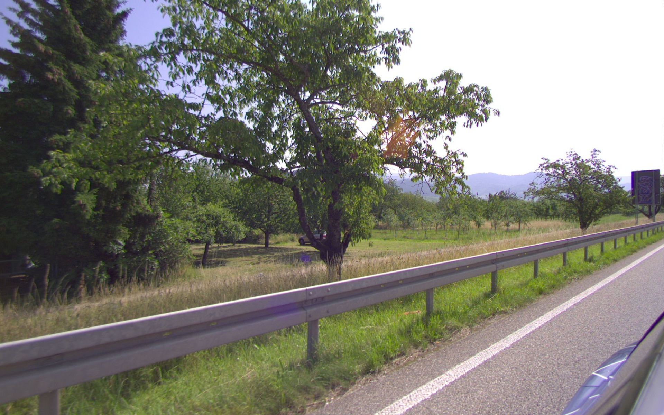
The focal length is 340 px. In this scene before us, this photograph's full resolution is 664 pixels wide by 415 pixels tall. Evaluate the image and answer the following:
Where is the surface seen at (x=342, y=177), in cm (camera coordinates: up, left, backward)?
(54, -32, -738)

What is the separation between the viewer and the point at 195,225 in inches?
797

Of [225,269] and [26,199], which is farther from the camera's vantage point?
[225,269]

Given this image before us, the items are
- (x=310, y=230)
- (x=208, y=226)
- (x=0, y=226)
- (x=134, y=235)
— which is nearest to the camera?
(x=310, y=230)

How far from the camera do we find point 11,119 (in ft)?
43.1

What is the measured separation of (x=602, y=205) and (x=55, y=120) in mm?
33814

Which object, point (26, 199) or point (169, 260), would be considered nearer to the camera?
point (26, 199)

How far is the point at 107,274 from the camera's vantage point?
49.5 feet

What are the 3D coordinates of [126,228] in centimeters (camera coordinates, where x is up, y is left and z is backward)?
(-104, 884, -1507)

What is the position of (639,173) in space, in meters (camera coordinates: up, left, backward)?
(2.32, -24.81, -27.30)

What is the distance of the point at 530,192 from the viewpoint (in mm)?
27232

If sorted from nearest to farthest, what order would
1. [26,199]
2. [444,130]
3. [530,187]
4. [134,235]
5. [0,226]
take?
[444,130] < [0,226] < [26,199] < [134,235] < [530,187]

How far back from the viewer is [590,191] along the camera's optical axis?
24355 mm

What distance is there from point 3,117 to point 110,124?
11.3 metres

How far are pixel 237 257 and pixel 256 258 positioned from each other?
61.1 inches

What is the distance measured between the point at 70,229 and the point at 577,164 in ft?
108

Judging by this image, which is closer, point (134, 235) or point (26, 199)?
point (26, 199)

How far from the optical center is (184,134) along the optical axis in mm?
7347

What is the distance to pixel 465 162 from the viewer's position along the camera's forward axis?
9.20 metres

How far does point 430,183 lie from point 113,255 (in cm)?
1381

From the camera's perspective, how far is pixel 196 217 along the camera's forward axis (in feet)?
70.1

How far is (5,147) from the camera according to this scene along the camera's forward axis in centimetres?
1255

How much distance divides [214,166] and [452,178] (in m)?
6.27
